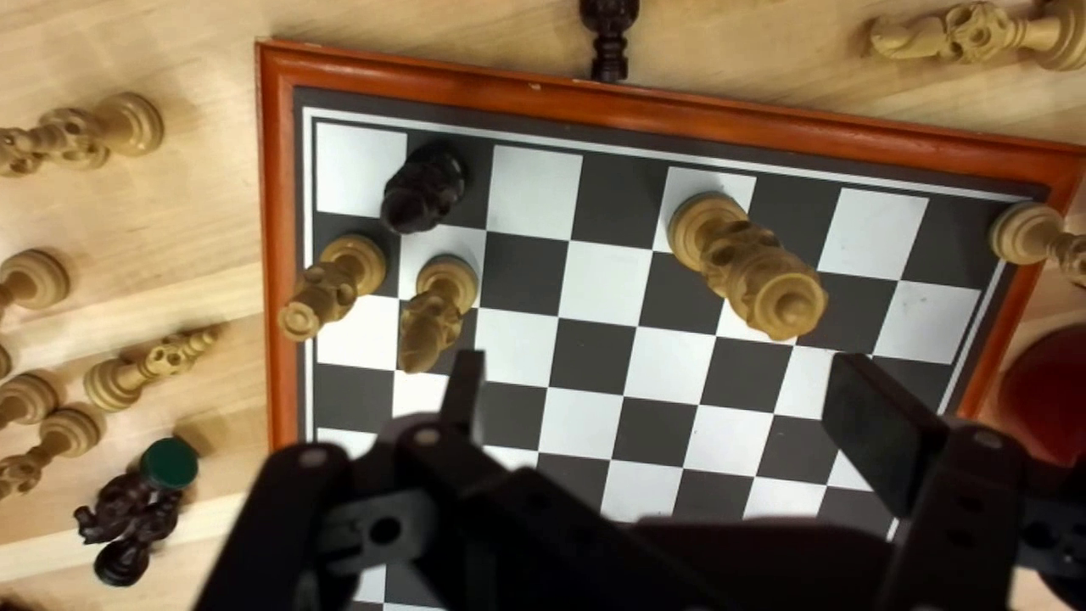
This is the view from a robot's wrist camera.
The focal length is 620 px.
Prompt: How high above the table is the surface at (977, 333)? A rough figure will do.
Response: 2 cm

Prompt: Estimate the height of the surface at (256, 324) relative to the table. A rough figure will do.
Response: 0 cm

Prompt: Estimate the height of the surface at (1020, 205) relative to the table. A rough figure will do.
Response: 2 cm

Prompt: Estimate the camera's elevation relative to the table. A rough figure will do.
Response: 31 cm

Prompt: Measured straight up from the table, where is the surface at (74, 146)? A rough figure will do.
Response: 5 cm

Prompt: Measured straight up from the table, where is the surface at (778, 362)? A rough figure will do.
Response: 2 cm

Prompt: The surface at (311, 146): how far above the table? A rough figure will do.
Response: 2 cm

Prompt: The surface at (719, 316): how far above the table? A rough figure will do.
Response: 2 cm

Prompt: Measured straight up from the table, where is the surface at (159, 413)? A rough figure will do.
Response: 0 cm

